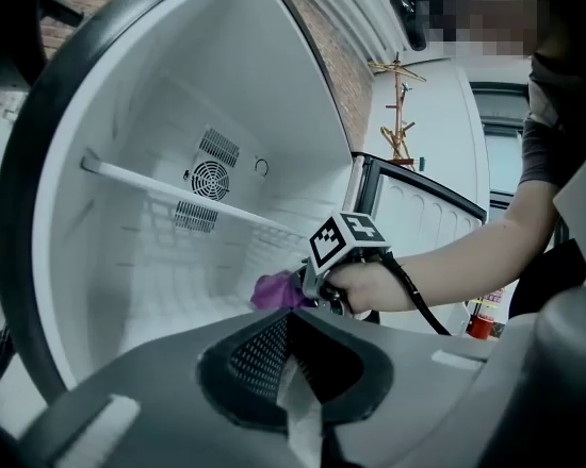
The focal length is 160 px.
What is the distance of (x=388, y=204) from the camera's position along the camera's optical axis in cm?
32.1

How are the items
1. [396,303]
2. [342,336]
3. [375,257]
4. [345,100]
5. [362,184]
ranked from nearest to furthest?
[342,336] → [396,303] → [375,257] → [362,184] → [345,100]

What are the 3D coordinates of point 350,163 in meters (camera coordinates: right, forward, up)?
(0.129, 0.336, 0.160)

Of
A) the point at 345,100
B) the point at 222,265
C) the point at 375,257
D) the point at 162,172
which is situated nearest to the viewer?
the point at 375,257

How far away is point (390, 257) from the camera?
0.168 m

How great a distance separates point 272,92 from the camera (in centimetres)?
19.6

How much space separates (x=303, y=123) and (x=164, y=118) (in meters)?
0.238

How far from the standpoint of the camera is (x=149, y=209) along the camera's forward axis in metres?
0.210

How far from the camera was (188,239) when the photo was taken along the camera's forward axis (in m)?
0.285

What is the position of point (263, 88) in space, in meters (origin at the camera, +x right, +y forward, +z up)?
(-0.044, 0.192, 0.221)

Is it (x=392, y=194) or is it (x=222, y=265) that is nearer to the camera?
(x=392, y=194)

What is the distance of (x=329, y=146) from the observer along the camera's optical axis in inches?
12.06

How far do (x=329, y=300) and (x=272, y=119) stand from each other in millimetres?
323

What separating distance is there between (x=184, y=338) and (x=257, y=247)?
368 millimetres

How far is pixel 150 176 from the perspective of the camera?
19.6cm

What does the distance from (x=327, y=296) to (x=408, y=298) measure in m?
0.096

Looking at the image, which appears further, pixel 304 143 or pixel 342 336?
pixel 304 143

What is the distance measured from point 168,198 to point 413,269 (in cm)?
37.4

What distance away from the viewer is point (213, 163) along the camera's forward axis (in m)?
0.279

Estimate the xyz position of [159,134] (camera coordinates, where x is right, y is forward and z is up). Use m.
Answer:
(-0.212, 0.185, 0.157)

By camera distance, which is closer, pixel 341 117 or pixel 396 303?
pixel 396 303

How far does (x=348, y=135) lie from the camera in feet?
0.892

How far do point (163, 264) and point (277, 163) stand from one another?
0.365 m
